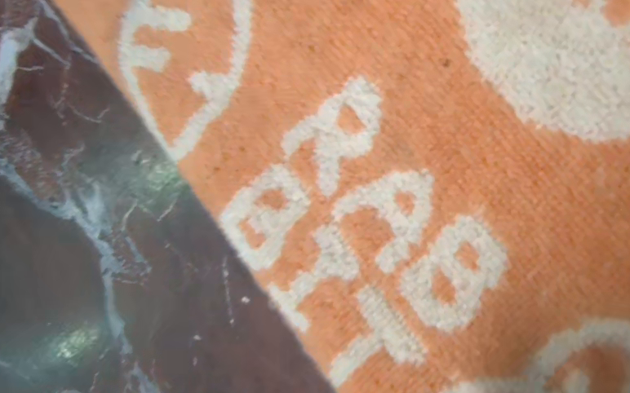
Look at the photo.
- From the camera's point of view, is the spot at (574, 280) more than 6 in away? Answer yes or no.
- no
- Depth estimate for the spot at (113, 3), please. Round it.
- The camera is 6 in from the spot at (113, 3).
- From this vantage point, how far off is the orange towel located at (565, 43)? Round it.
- About 3 in.
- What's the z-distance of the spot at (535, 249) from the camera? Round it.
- I'd say 4 in.
